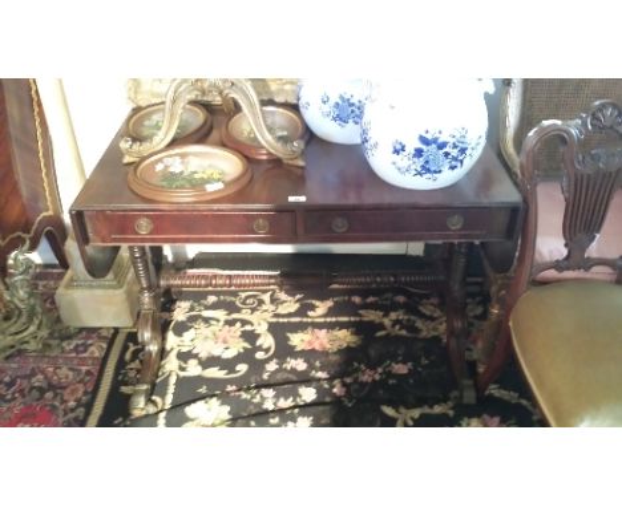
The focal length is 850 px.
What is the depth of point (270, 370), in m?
2.332
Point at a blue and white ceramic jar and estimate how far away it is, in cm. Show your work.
Pixel: (424, 130)
Edges: (363, 149), (487, 112)
Size in pixels = sqrt((487 - 363)**2 + (149 - 112)**2) = 129 px
Actual size ~ 27.0 cm
Depth = focal length * actual size / size in pixels = 850 * 27.0 / 129 = 177.9 cm
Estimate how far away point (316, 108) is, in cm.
199.5
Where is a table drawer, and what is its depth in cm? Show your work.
Pixel: (410, 224)
Edges: (303, 224), (513, 224)
Size in pixels = 513 - 303 = 210 px
Actual size ~ 46.7 cm
Depth = focal length * actual size / size in pixels = 850 * 46.7 / 210 = 189.0 cm
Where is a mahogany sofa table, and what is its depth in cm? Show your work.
Pixel: (294, 220)
Edges: (75, 232), (521, 217)
Size in pixels = sqrt((521 - 75)**2 + (232 - 217)**2) = 446 px
Actual size ~ 99.4 cm
Depth = focal length * actual size / size in pixels = 850 * 99.4 / 446 = 189.4 cm
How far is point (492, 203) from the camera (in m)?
1.868
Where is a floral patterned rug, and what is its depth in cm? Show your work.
Pixel: (310, 364)
Edges: (110, 360), (517, 372)
Size in pixels = sqrt((517 - 110)**2 + (372 - 360)**2) = 407 px
Actual size ~ 111.8 cm
Depth = focal length * actual size / size in pixels = 850 * 111.8 / 407 = 233.5 cm
